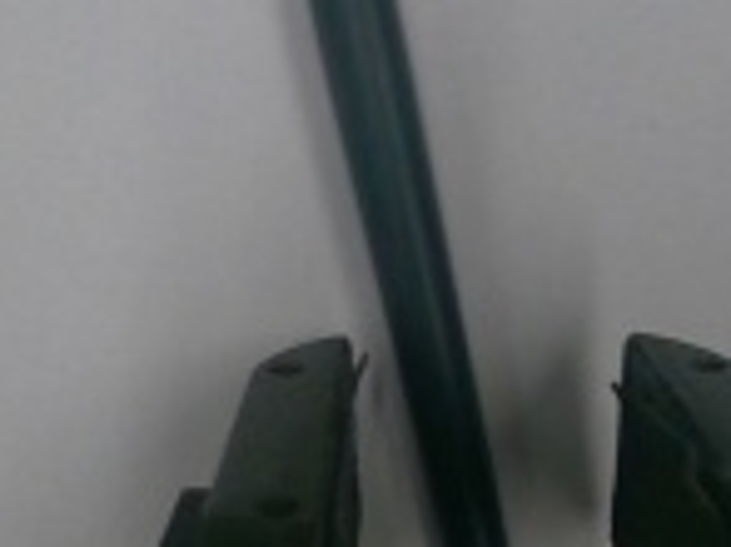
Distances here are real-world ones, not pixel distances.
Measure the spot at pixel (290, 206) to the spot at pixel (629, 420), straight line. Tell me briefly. ~39 millimeters
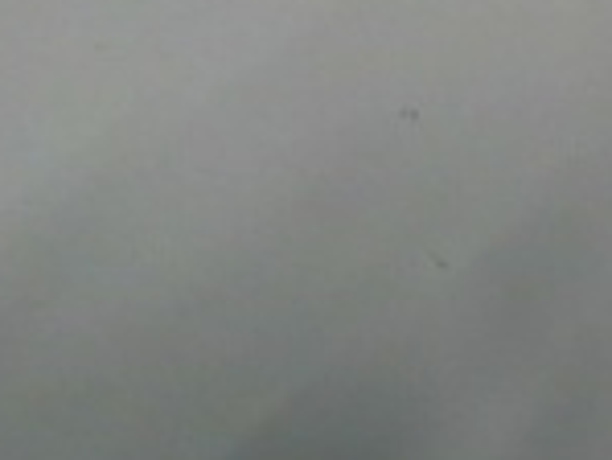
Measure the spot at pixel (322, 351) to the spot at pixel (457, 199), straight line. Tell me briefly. ~37 millimeters
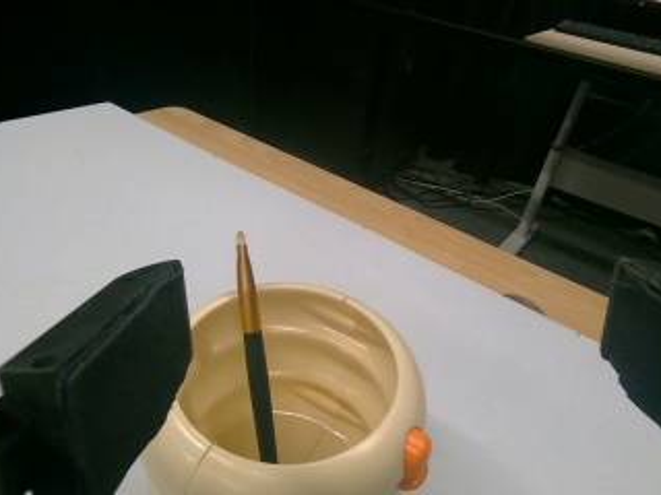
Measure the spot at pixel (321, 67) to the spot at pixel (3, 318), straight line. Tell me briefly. ~1406 millimeters
